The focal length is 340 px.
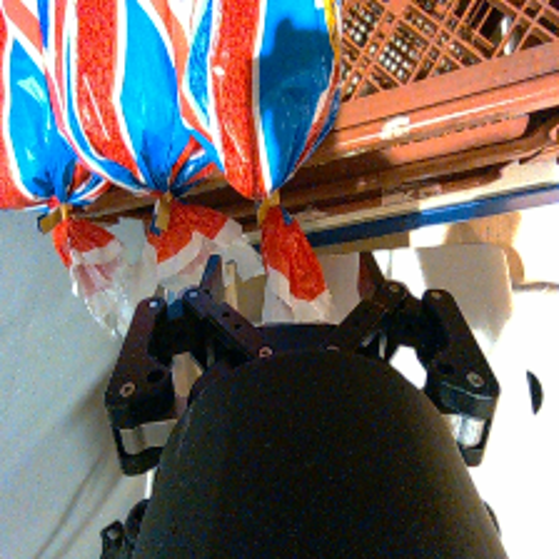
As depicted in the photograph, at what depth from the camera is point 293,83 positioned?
0.634 feet

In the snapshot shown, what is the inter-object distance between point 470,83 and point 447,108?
0.02 meters

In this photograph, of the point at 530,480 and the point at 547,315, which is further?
the point at 547,315

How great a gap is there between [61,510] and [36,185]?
429 millimetres

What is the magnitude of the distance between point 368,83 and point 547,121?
20.3 cm

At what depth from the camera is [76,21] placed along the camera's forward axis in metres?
0.20

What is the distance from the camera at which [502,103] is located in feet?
0.81

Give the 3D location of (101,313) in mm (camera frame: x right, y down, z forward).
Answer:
(-182, 28, 353)

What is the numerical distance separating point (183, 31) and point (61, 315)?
379 mm

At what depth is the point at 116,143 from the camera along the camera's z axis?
0.22 metres

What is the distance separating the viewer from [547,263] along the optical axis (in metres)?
0.60

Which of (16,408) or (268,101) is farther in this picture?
(16,408)

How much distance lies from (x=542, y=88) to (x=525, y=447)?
0.19 metres

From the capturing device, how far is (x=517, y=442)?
0.689 feet

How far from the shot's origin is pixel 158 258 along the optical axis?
310 mm

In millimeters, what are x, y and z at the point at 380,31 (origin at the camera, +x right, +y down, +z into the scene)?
(87, -154, 283)

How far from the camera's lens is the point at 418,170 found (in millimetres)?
406

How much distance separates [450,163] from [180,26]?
0.32 m

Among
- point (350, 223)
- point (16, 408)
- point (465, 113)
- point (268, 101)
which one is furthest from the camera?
point (350, 223)

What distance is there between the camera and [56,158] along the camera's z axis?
24.8 cm

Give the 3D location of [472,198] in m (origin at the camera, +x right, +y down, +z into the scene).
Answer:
(0.311, -0.093, 0.534)

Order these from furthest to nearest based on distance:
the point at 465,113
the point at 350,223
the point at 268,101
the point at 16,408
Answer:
the point at 350,223 > the point at 16,408 > the point at 465,113 > the point at 268,101

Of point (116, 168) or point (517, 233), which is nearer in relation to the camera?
point (116, 168)
